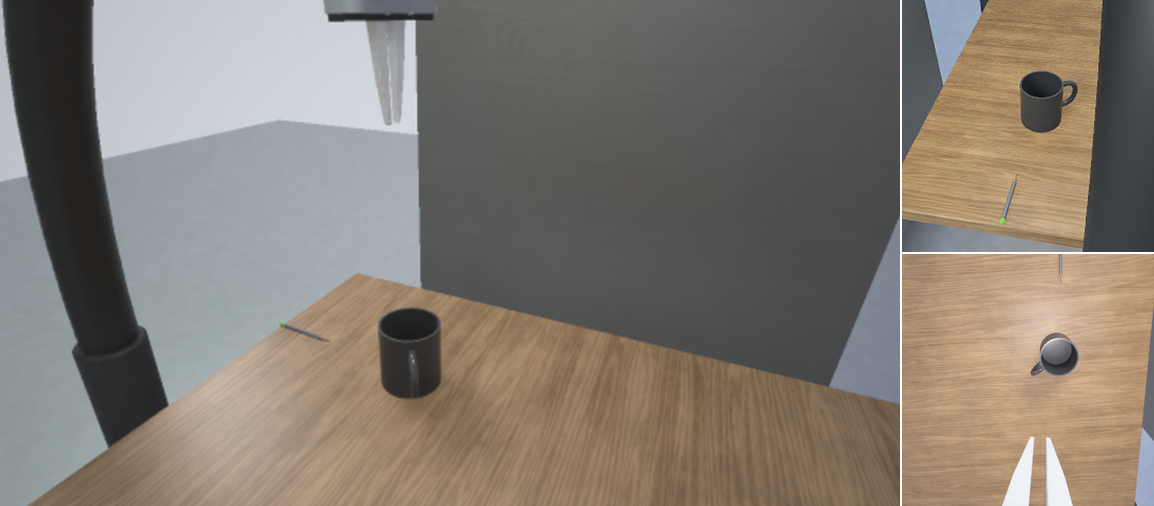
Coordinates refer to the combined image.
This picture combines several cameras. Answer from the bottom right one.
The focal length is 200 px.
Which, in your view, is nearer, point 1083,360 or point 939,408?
point 1083,360

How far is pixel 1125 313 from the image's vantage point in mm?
455

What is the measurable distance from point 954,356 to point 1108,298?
0.387 meters

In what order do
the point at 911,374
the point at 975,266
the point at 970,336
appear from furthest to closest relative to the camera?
the point at 911,374 → the point at 970,336 → the point at 975,266

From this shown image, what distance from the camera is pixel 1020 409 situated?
55.4 cm

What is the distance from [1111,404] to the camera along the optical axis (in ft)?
1.747

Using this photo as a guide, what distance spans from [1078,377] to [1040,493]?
402 mm

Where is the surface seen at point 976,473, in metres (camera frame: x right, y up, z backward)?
(-0.158, -0.285, -0.636)

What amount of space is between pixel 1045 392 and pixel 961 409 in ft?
0.764

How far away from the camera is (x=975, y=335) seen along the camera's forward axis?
0.494 metres

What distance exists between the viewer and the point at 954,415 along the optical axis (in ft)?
1.874

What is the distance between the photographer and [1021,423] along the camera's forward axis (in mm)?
568

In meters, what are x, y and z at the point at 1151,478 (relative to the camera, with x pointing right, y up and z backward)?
(0.924, -0.732, -1.483)

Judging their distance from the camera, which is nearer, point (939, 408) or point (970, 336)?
point (970, 336)

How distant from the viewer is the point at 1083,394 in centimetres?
52.8

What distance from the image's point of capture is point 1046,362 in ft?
1.585

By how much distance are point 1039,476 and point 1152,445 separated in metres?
1.146
